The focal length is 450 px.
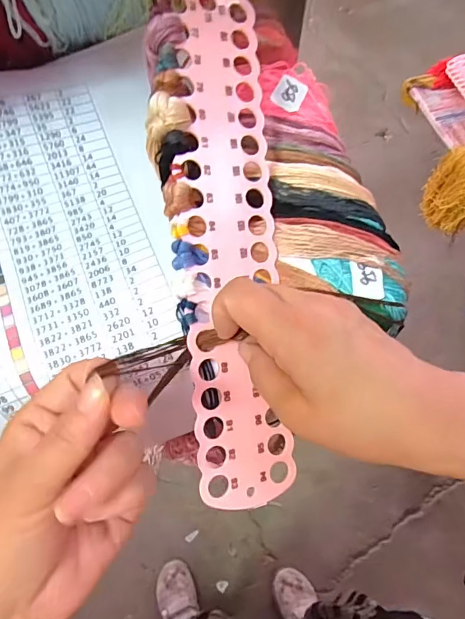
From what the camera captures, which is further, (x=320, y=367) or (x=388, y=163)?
(x=388, y=163)

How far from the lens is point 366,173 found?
170.4 centimetres

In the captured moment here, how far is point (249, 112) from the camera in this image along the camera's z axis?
0.258m

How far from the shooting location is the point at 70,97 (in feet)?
0.972

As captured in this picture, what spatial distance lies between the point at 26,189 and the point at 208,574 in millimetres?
1094

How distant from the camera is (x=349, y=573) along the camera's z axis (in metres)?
1.113

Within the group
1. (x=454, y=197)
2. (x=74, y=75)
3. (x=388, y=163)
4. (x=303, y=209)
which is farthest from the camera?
(x=388, y=163)

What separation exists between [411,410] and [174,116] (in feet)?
0.601

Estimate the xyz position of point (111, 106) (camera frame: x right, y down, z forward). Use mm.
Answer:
(-82, -138, 300)

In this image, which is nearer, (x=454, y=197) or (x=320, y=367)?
(x=320, y=367)

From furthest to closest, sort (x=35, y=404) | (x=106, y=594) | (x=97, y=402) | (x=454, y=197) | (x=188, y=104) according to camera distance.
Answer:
(x=106, y=594) → (x=454, y=197) → (x=188, y=104) → (x=35, y=404) → (x=97, y=402)

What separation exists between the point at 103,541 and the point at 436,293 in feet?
4.363

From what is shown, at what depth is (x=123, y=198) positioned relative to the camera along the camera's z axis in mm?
287

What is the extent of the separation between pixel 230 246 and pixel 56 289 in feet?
0.344

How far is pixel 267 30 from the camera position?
338 millimetres

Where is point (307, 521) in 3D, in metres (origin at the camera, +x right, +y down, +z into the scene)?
(0.190, 0.538, 1.155)

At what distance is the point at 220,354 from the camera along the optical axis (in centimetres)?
24.8

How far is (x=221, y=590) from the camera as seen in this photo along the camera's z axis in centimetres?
109.2

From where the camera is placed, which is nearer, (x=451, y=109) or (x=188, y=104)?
(x=188, y=104)

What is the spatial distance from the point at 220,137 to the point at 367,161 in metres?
1.602

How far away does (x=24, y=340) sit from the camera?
0.250 metres

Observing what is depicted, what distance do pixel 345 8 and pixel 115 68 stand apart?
6.184 ft

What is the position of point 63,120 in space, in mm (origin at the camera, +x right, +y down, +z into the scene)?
(-112, -126, 293)
